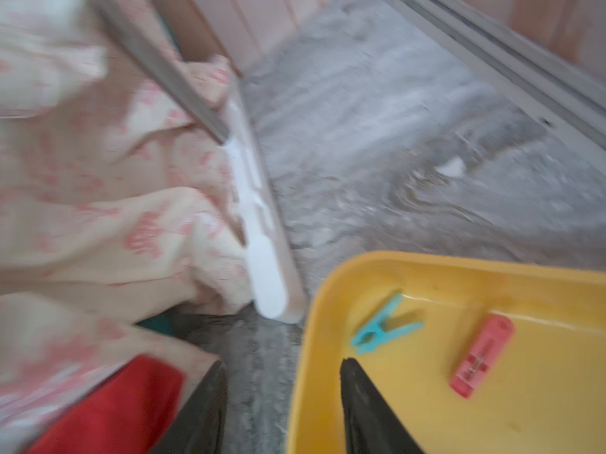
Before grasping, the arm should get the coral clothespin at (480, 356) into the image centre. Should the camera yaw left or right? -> right
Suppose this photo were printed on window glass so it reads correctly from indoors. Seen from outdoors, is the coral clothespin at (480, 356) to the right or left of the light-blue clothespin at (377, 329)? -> left
